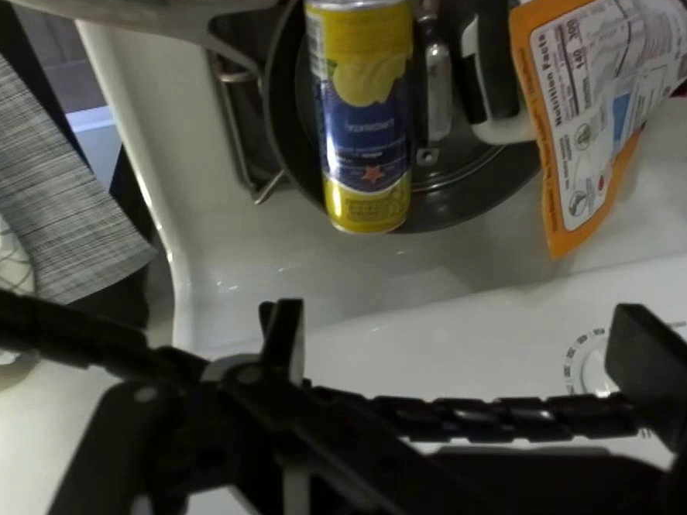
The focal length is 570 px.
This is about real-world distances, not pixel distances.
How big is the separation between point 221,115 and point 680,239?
37.2 centimetres

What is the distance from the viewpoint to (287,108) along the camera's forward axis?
0.353 metres

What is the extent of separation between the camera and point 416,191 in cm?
41.1

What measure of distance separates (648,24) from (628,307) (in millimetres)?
259

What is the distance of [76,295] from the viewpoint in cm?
68.8

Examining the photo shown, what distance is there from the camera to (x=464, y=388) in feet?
1.200

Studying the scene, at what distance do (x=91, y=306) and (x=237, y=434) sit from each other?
2.185 ft

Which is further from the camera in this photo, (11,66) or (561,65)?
(11,66)

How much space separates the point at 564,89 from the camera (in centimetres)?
30.5

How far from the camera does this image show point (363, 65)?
29.2 centimetres

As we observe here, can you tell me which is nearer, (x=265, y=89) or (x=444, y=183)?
(x=265, y=89)

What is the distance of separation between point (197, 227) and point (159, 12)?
213mm

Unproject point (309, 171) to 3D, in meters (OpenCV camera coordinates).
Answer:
(-0.023, -0.057, 0.376)

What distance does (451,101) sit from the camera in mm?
369

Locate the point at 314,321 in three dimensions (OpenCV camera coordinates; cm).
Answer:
(-2.4, 5.2, 46.0)

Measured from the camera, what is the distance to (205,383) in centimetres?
11.9

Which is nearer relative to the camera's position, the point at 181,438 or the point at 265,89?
the point at 181,438
